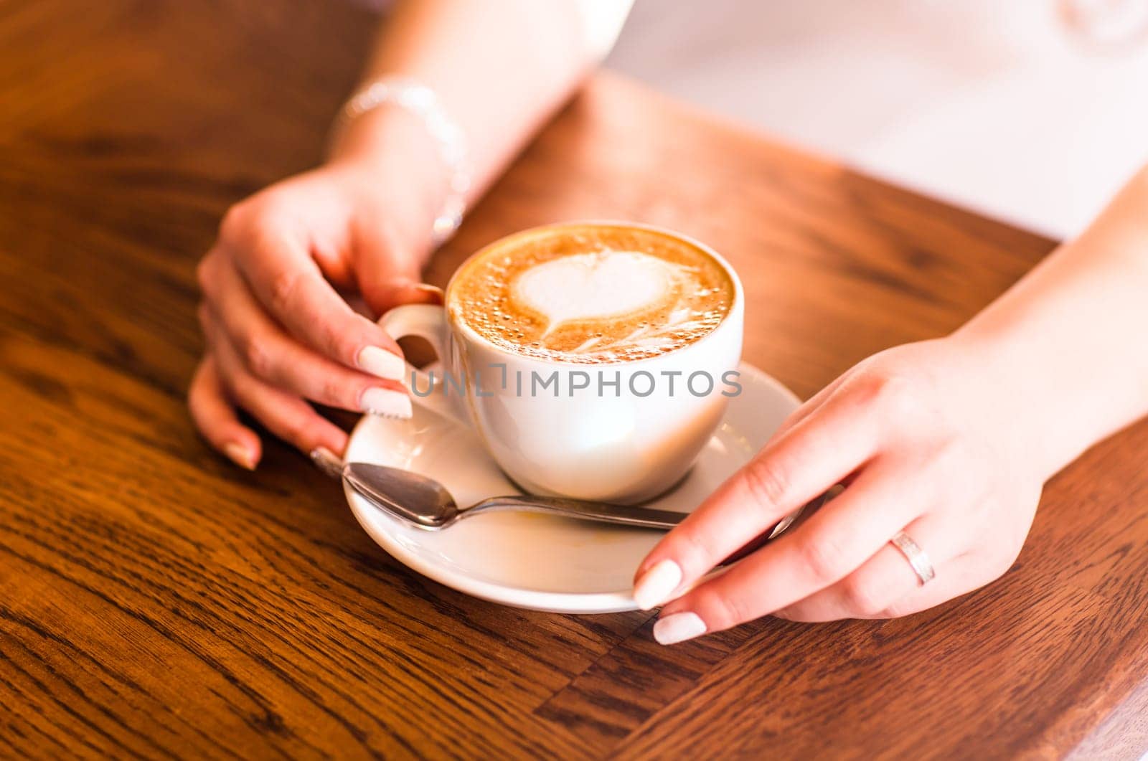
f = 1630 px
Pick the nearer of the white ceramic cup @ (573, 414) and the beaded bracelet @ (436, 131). the white ceramic cup
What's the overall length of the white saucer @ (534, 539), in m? close to 0.135 m
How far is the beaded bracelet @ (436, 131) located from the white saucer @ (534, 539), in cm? Just about 24.4 cm.
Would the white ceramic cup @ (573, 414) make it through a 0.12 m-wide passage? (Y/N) Y
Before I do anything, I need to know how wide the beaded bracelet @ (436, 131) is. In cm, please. About 6.6 cm.
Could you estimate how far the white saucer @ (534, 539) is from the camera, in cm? Maybe 49.7 cm.
